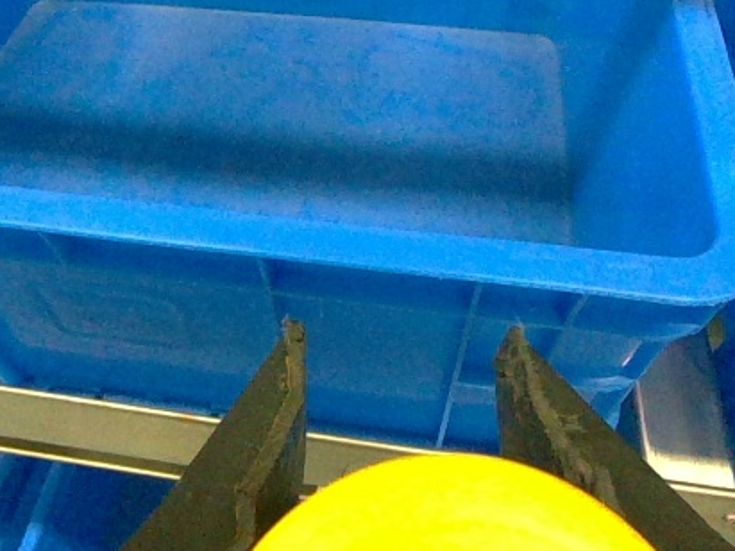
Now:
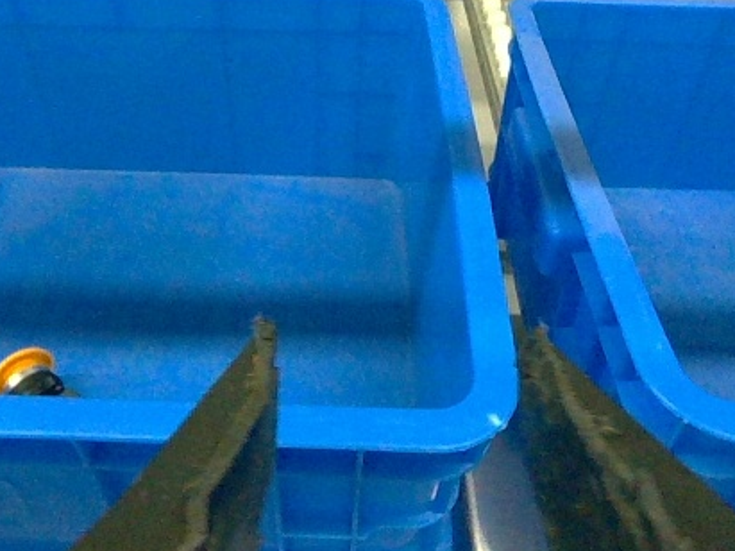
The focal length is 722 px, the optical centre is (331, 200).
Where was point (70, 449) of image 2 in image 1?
[252, 268]
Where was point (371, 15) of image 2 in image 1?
out of view
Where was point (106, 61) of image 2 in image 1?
out of view
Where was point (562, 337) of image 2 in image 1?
out of view
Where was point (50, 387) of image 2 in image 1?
hidden
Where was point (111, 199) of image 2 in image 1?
[245, 42]
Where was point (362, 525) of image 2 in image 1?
hidden
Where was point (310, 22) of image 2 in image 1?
out of view
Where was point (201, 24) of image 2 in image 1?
out of view
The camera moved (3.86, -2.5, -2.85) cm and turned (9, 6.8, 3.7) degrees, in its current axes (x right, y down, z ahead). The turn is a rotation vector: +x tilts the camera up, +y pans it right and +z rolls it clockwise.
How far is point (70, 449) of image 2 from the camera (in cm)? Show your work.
Match in image 1: (252, 268)
Lens distortion: small
With the camera's turn undone = (252, 268) rotated by (-9, -6.8, -3.7) degrees = (169, 396)
Disparity in x = 169 - 70 = 99 px
Pixels from centre = 169 - 331 = -162 px
Depth = (focal length * move right - pixels from centre * move ahead) / disparity = (722 * 3.86 - (-162) * (-2.85)) / 99 = (2786.92 - 461.7) / 99 = 2325.22 / 99 = 23.5 cm
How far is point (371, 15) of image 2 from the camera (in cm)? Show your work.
Match in image 1: out of view, so can't triangulate
Depth by eye ≈ 46.8 cm
